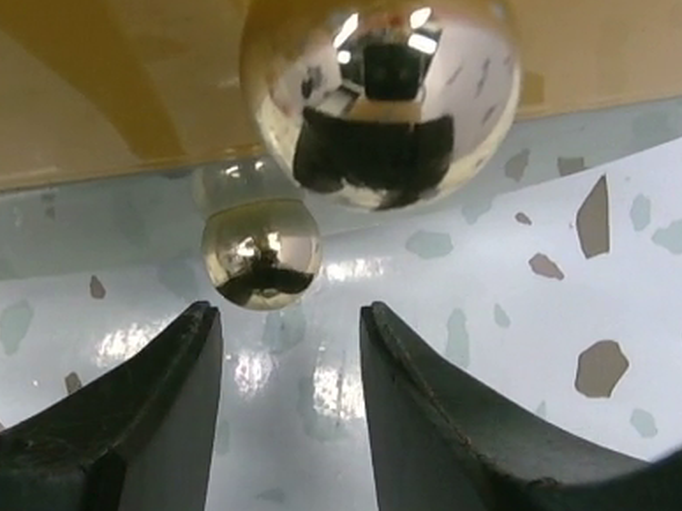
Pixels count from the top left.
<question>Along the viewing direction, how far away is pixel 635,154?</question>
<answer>~22.4 centimeters.</answer>
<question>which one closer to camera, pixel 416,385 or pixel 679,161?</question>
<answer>Pixel 416,385.</answer>
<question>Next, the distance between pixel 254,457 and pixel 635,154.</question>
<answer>~15.0 centimeters.</answer>
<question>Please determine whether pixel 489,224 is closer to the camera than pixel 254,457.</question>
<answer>No.</answer>
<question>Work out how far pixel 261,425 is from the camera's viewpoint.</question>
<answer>~18.3 centimeters.</answer>
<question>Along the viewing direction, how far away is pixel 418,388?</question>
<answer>~9.7 centimeters.</answer>
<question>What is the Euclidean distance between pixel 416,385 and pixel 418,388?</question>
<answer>~0.1 centimeters.</answer>
